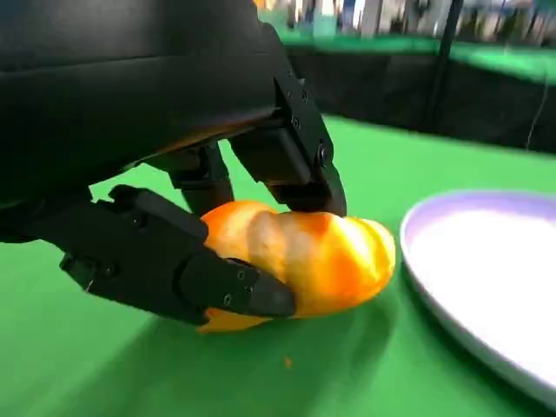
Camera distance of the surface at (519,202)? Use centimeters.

Looking through the camera, the surface at (519,202) is about 26.1 cm away.

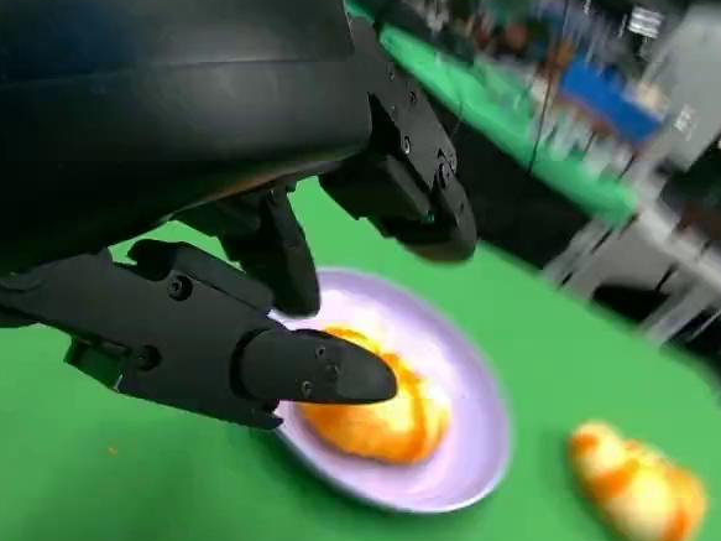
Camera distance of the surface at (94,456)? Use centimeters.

Looking through the camera, the surface at (94,456) is about 22.5 cm away.

